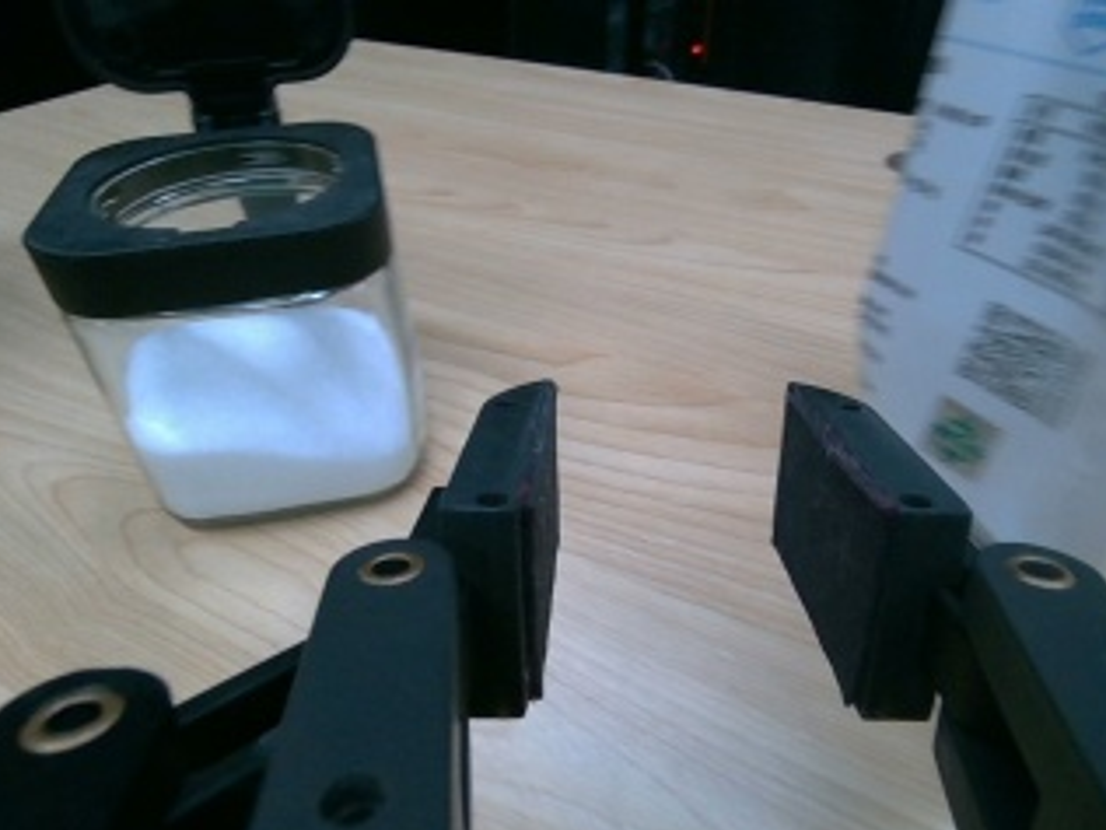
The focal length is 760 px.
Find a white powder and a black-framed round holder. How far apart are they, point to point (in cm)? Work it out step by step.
White powder: pixel (267, 393), depth: about 18.7 cm
Black-framed round holder: pixel (208, 246), depth: about 15.3 cm
Gap in the image plane: about 2.9 cm
Depth gap = 18.7 - 15.3 = 3.4 cm
Total distance = sqrt(gap in the image plane^2 + depth gap^2) = sqrt(2.9^2 + 3.4^2) = 4.5 cm
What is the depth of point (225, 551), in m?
0.195
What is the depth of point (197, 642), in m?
0.173
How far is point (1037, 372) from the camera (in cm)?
12.6
